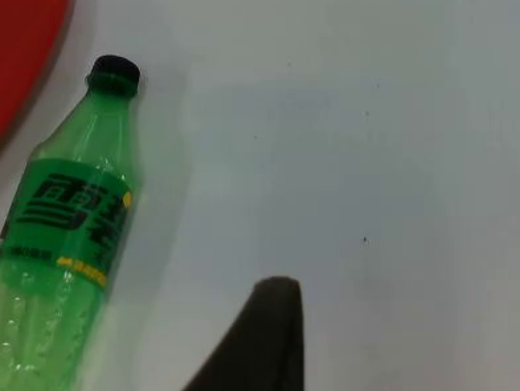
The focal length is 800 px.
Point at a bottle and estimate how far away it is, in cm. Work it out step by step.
Pixel: (53, 235)
Endpoints: (4, 222), (117, 263)
Size in the image = √((117 − 4)² + (263 − 222)²) = 120 px
Real size ≈ 6.4 cm
Distance from the camera = focal length × real size / size in the image = 800 × 6.4 / 120 = 42.7 cm
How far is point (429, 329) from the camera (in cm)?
45.6
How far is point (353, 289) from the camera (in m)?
0.469
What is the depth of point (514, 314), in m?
0.460
